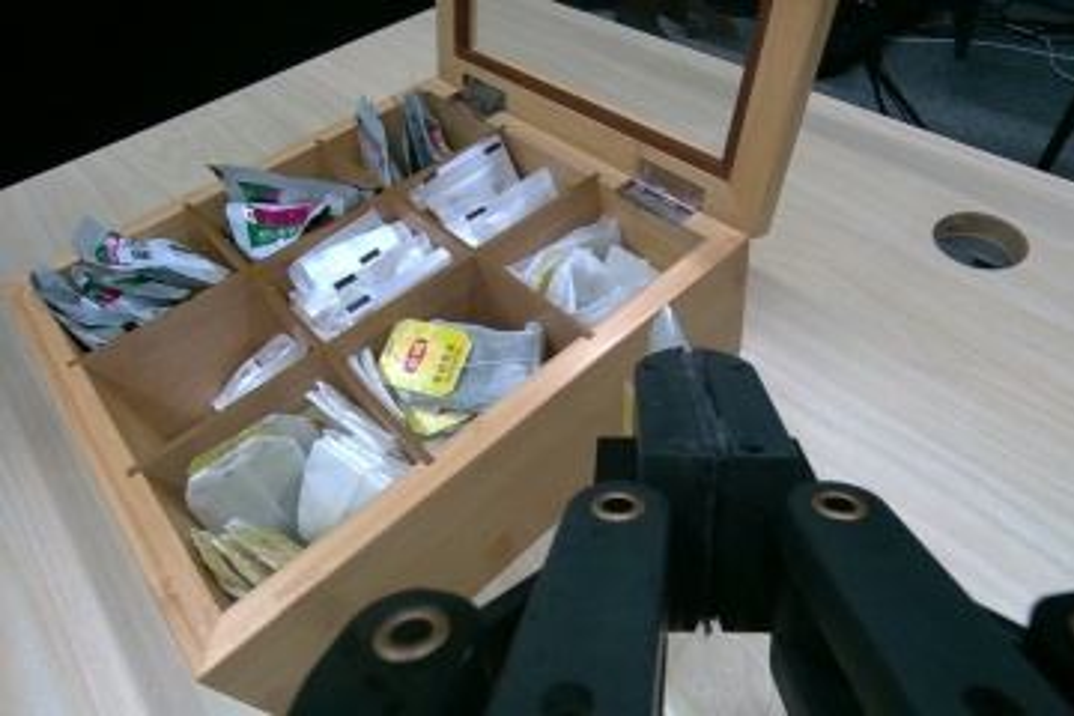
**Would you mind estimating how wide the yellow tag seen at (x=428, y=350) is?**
3.2 cm

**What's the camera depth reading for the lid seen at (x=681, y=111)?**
27.9 cm

